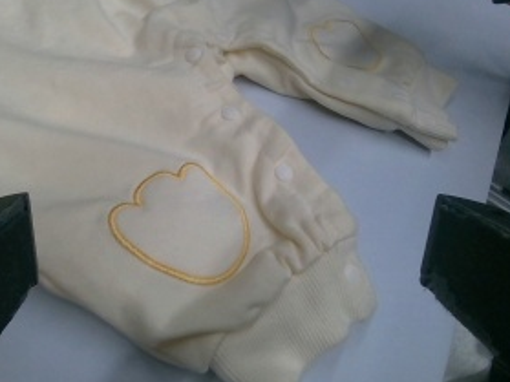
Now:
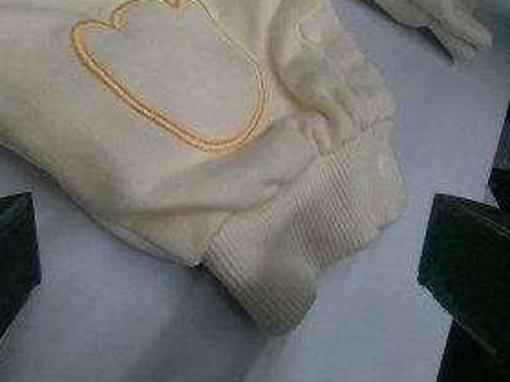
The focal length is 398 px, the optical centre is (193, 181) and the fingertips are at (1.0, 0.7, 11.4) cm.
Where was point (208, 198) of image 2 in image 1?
[207, 325]
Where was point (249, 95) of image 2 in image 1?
[236, 236]
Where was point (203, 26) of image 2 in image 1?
[200, 186]
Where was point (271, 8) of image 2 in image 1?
[251, 160]
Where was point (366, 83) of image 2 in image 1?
[328, 210]
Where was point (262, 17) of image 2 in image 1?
[245, 168]
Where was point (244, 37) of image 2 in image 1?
[233, 184]
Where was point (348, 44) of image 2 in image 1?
[314, 178]
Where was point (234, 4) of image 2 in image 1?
[224, 160]
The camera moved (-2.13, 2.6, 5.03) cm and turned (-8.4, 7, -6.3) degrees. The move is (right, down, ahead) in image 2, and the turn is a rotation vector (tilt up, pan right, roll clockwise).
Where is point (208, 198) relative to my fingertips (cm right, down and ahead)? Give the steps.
In image 1: (207, 325)
Lens distortion: small
Without the rotation = (207, 325) rotated by (8.4, -7, 6.3) degrees = (146, 261)
Shift in y = 261 - 198 = 63 px
Pixels from centre = 261 - 181 = 80 px
Depth = (focal length * move down - pixels from centre * move ahead) / shift = (398 * 2.6 - 80 * 5.03) / 63 = (1034.8 - 402.4) / 63 = 632.4 / 63 = 10.0 cm
Right of the camera = (x - centre x) * depth / focal length = (208 - 193) * 10.0 / 398 = 0.4 cm
Down from the camera = (y - centre y) * depth / focal length = (198 - 181) * 10.0 / 398 = 0.4 cm
From the fingertips = (right, down, depth) - fingertips = (0.4, 0.4, 10.0) - (1.0, 0.7, 11.4) = (-0.6, -0.3, -1.4) cm
If I closed now, would that point be between the fingertips? yes
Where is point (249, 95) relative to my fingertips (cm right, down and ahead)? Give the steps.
In image 1: (236, 236)
Lens distortion: small
Without the rotation = (236, 236) rotated by (8.4, -7, 6.3) degrees = (184, 179)
Shift in y = 179 - 95 = 84 px
Pixels from centre = 179 - 181 = -2 px
Depth = (focal length * move down - pixels from centre * move ahead) / shift = (398 * 2.6 - (-2) * 5.03) / 84 = (1034.8 - (-10.06)) / 84 = 1044.86 / 84 = 12.4 cm
Right of the camera = (x - centre x) * depth / focal length = (249 - 193) * 12.4 / 398 = 1.7 cm
Down from the camera = (y - centre y) * depth / focal length = (95 - 181) * 12.4 / 398 = -2.7 cm
From the fingertips = (right, down, depth) - fingertips = (1.7, -2.7, 12.4) - (1.0, 0.7, 11.4) = (0.7, -3.4, 1.0) cm
If I closed now, would that point be between the fingertips? no
